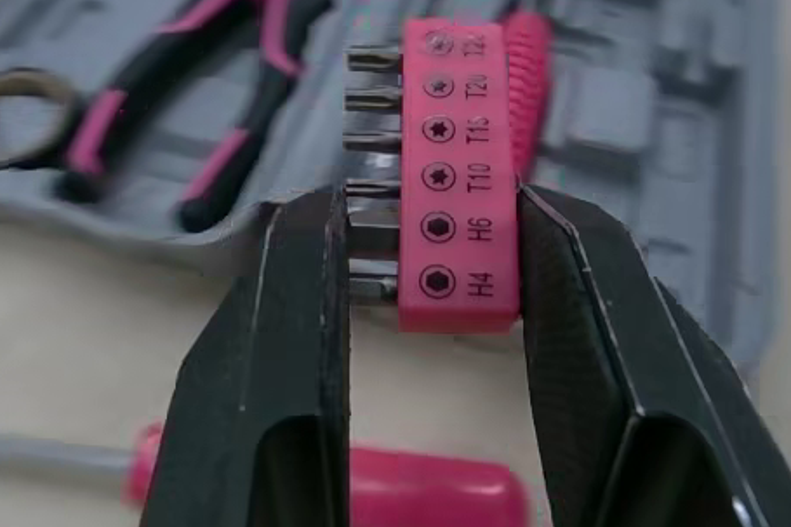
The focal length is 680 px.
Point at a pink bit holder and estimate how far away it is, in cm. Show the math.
Pixel: (459, 180)
Edges: (401, 174), (519, 177)
Size in the image = √((519 - 401)² + (177 - 174)²) = 118 px
Physical size ≈ 1.6 cm
Depth = focal length · physical size / size in the image = 680 · 1.6 / 118 = 9.2 cm
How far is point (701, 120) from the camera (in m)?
0.20
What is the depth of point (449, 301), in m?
0.09
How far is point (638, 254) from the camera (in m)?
0.07
